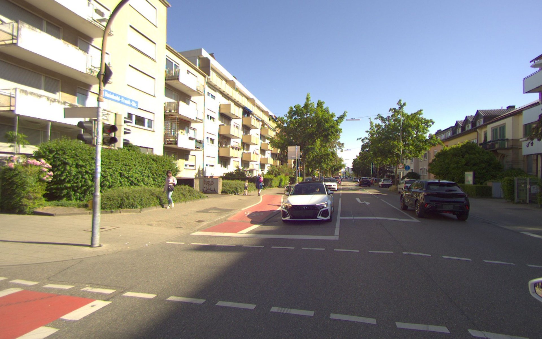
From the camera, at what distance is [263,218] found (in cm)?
1108

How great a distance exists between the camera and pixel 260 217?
11167 mm

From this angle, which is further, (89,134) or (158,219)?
(158,219)

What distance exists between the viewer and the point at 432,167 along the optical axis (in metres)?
28.7

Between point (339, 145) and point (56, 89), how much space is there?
61.5 metres

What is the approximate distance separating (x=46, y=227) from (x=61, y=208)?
2706 mm

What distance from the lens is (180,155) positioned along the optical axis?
27554 mm

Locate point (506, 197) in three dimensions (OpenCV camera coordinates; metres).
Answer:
(16.65, 1.80, 19.85)

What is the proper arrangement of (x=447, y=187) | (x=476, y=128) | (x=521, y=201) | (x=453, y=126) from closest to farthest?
(x=447, y=187), (x=521, y=201), (x=476, y=128), (x=453, y=126)

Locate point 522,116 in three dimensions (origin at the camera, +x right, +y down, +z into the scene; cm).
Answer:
(2270, -482, 2530)

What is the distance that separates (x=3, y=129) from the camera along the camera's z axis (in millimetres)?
12774

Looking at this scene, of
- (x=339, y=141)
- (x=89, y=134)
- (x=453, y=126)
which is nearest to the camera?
(x=89, y=134)

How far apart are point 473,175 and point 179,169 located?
2880cm

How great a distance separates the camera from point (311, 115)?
29395 mm

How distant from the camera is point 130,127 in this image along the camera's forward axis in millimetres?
20271

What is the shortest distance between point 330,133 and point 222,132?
14.8 meters

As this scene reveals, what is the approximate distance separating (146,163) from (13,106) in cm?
588

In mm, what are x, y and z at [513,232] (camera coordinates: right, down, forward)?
(7275, 1772, 8430)

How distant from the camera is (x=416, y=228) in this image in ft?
27.2

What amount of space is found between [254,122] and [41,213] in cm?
3703

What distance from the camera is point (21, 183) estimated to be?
1018cm

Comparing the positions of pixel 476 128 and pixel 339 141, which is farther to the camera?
pixel 339 141

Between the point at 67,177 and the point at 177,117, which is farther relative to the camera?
the point at 177,117
